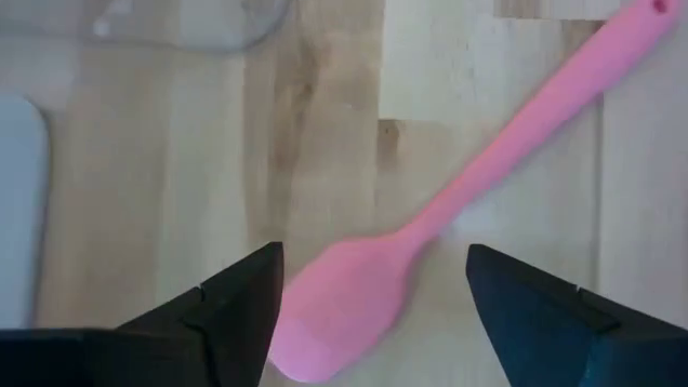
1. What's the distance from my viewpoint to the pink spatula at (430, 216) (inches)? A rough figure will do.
Approximately 5 inches.
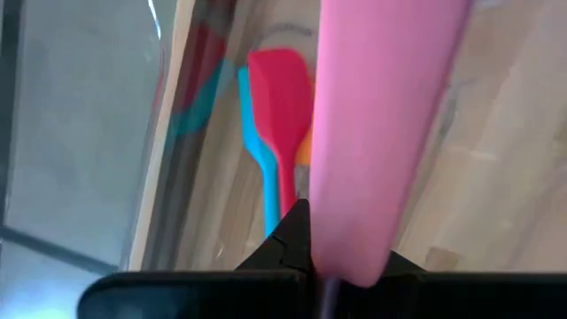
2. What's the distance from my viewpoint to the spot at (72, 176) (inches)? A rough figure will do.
Approximately 9 inches.
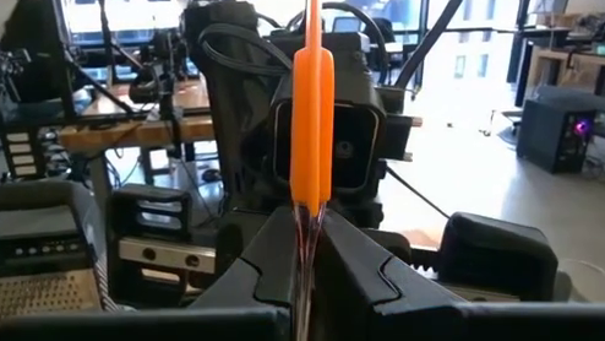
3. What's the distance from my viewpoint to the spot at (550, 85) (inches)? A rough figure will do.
Approximately 138 inches.
